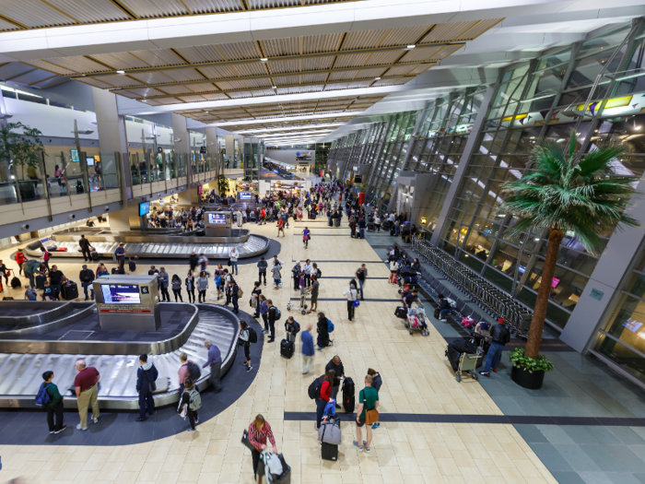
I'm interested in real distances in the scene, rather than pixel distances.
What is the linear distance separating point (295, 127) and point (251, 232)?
1500 cm

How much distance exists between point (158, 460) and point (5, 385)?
173 inches

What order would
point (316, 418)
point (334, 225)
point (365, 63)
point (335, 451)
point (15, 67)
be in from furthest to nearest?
point (334, 225) → point (15, 67) → point (365, 63) → point (316, 418) → point (335, 451)

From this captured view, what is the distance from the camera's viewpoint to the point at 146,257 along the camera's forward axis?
59.1 ft

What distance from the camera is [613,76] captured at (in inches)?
377

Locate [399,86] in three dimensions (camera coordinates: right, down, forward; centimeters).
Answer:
(348, -704, 1526)

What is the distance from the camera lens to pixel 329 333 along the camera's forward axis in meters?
9.75

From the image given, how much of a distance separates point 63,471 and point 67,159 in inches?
445

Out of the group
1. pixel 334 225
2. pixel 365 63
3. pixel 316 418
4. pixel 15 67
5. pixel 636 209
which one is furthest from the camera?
pixel 334 225

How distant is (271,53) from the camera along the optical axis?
9008 mm

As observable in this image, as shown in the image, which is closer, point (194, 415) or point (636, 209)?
point (194, 415)

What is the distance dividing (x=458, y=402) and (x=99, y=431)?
22.6 feet

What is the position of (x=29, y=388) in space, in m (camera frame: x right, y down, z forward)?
(-6.13, 3.07, 7.07)

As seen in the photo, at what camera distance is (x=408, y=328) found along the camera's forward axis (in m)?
10.2

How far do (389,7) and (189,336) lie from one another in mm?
8912

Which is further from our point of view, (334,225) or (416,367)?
(334,225)

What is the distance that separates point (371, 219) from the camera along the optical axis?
24922 millimetres

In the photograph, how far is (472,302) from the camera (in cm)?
1171

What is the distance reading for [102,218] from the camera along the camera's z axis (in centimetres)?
2659

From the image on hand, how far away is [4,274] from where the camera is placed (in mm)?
13039

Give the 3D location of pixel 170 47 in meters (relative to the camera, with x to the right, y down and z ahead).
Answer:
(-3.30, -4.24, 7.36)

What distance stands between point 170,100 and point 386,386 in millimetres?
14499

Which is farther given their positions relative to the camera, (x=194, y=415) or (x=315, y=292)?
(x=315, y=292)
